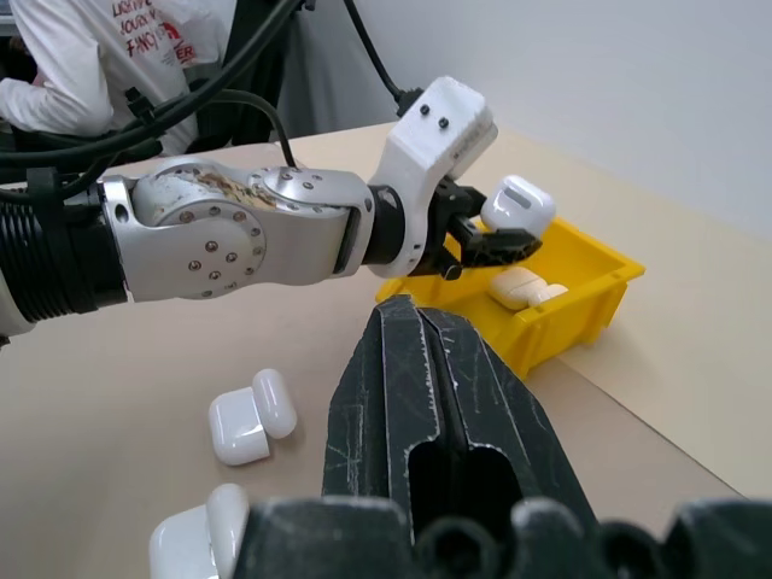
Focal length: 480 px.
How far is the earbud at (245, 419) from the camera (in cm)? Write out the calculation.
Actual size ≈ 5.1 cm
Endpoints: (211, 433), (290, 403)
Apparent size = √((290 - 211)² + (433 - 403)²) = 85 px
Depth = focal length × actual size / apparent size = 480 × 5.1 / 85 = 28.8 cm
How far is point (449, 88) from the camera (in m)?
0.27
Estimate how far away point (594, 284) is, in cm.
34.6
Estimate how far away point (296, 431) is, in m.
0.31
